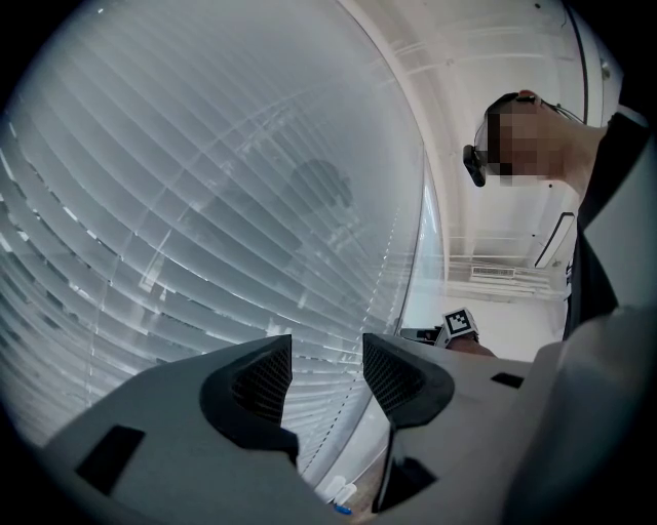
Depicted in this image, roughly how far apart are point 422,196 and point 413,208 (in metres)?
0.186

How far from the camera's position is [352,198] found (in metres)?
0.269

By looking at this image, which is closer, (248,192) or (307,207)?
(248,192)

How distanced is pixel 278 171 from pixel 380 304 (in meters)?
0.343

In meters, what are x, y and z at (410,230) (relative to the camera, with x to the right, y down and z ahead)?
(0.278, -0.105, 0.492)

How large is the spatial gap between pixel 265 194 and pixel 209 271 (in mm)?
99

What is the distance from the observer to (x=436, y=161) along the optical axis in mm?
1575

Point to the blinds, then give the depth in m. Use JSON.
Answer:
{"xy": [205, 205], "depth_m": 0.115}

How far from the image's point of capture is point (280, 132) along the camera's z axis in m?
0.159

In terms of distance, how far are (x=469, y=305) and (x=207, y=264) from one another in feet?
14.357

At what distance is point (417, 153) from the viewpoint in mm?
626

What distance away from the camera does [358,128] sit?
10.83 inches

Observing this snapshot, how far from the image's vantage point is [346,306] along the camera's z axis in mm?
272

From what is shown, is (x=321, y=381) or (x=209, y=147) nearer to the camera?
(x=209, y=147)

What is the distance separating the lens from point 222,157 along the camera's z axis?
0.389ft

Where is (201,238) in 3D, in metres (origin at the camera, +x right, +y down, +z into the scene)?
(-0.114, -0.020, 0.116)

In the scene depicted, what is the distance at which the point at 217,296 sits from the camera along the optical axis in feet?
0.420

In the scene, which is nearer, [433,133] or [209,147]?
[209,147]
